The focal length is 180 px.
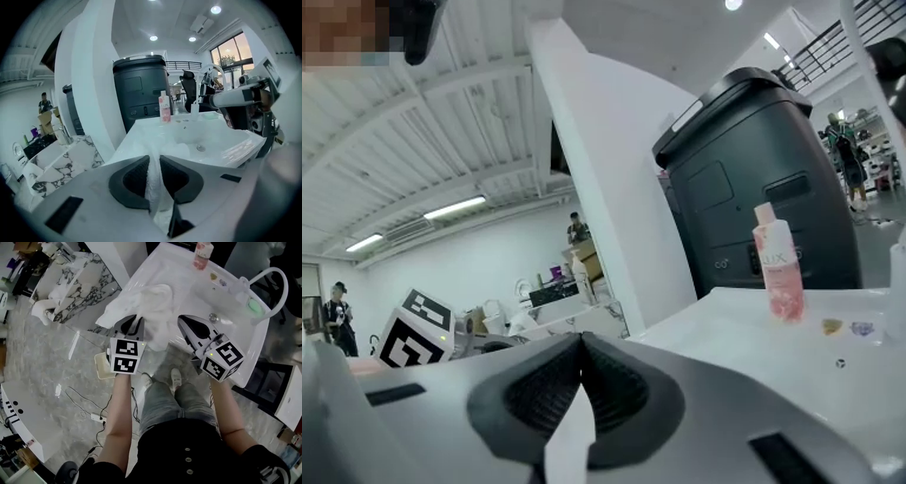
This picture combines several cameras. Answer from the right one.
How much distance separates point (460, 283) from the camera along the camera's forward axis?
3230 mm

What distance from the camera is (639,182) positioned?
2.047 feet

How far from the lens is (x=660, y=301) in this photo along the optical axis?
57.1 centimetres

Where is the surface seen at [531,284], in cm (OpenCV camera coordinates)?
(-164.0, 98.5, 376.9)

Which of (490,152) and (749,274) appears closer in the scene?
(749,274)

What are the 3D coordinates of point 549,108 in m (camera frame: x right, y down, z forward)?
(-0.565, -1.459, 1.630)

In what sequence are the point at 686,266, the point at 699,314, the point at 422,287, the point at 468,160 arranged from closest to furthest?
the point at 699,314 → the point at 686,266 → the point at 468,160 → the point at 422,287

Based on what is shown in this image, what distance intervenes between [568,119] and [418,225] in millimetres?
4221

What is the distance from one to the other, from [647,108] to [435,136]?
2642mm

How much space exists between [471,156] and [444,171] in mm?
538

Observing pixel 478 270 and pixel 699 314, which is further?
pixel 478 270

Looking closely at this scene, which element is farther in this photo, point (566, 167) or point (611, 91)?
point (566, 167)

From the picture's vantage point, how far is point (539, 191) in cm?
344.7

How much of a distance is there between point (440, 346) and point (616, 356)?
0.149 meters

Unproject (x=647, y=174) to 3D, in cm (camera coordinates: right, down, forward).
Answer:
(16.3, -25.2, 64.1)

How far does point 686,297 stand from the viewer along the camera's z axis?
23.80 inches

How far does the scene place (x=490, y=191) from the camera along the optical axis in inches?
119.36

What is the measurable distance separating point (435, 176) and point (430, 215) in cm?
74.8

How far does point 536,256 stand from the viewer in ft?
12.847

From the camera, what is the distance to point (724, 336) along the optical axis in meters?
0.299

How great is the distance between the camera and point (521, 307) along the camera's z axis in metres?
3.491

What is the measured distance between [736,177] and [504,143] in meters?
2.750

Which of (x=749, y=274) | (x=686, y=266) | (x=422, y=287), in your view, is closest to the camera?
(x=749, y=274)
